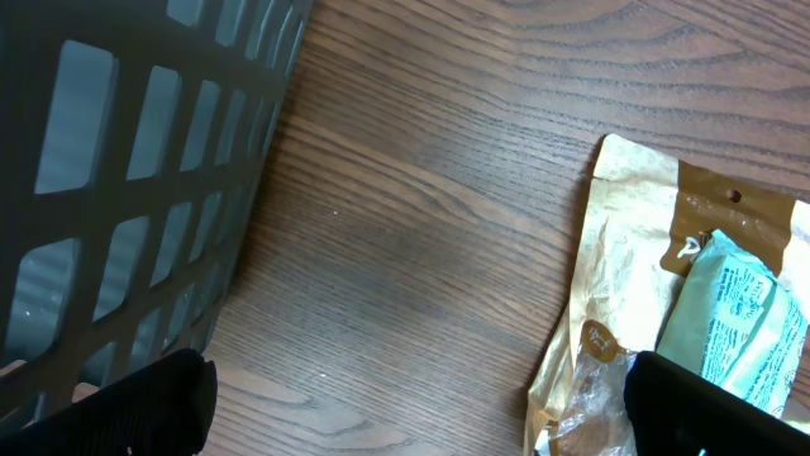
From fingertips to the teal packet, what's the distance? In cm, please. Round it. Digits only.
18
